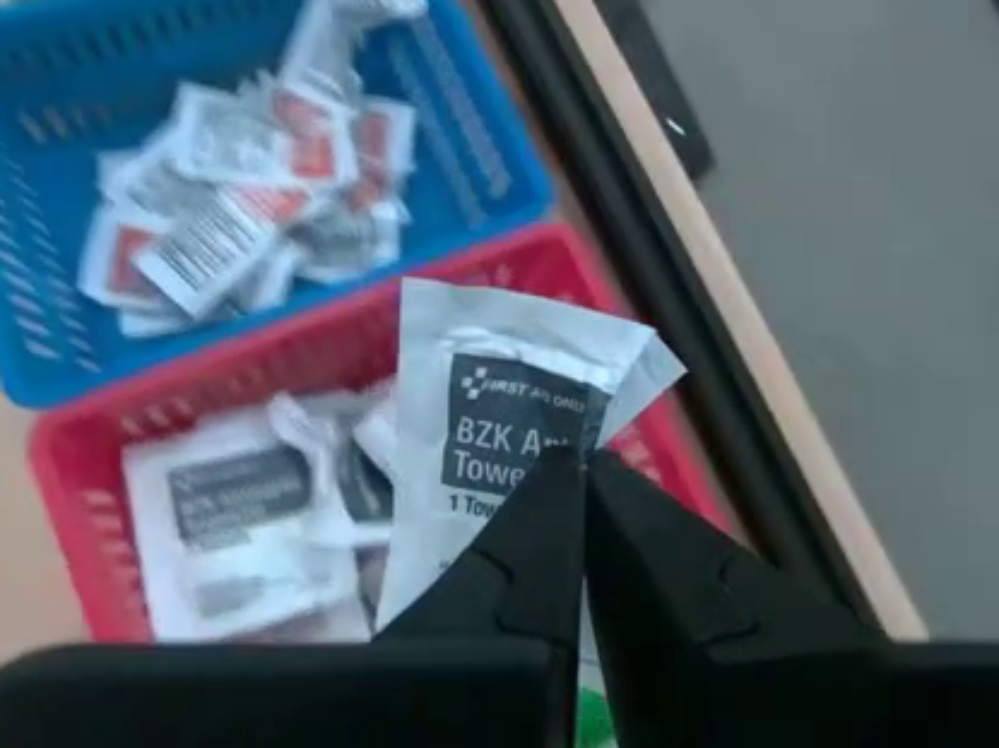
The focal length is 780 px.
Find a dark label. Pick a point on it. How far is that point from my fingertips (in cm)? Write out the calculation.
Where the fingertips would meet: pixel (587, 480), depth ≈ 10.9 cm
Dark label: pixel (234, 491), depth ≈ 20.9 cm
Ahead = object depth - fingertip depth = 20.9 - 10.9 = 10.0 cm
Right of the fingertips ≈ -8.5 cm
Down from the fingertips ≈ 2.0 cm
Total distance = sqrt(ahead^2 + right^2 + down^2) = sqrt(10.0^2 + (-8.5)^2 + 2.0^2) = 13.3 cm
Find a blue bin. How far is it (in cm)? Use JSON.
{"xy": [37, 80], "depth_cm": 23.4}
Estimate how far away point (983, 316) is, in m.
1.331
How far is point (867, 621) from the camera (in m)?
0.253
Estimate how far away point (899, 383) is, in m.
1.269
